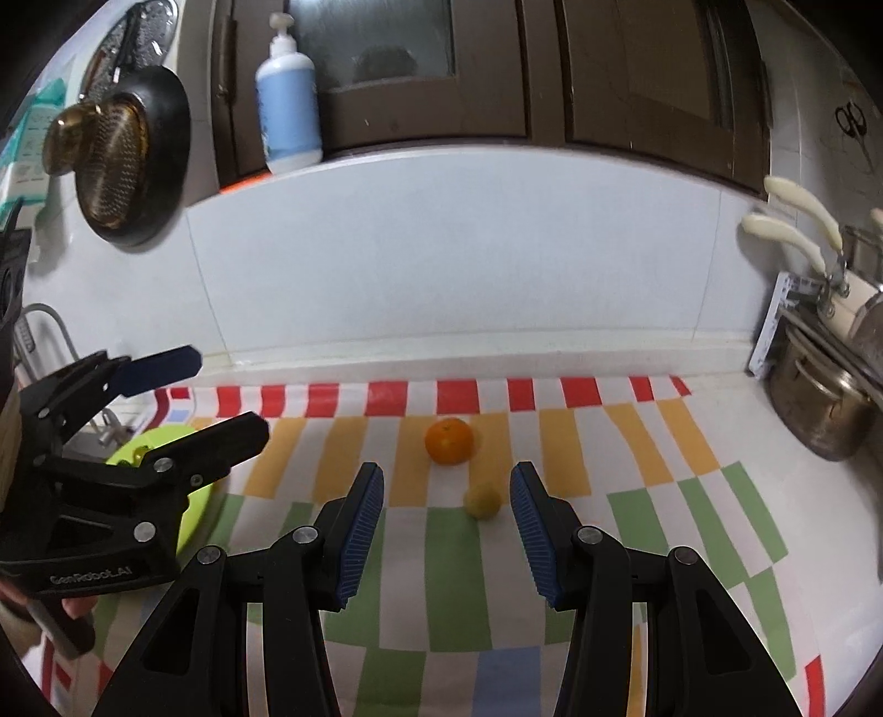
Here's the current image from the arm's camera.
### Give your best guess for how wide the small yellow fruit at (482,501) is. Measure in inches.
1.1 in.

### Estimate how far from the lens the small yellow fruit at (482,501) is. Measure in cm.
23.6 cm.

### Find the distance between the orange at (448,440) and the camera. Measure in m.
0.277 m.

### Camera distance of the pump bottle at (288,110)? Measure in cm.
21.8 cm.

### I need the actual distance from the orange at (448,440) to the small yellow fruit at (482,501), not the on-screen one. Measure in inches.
2.4 in.

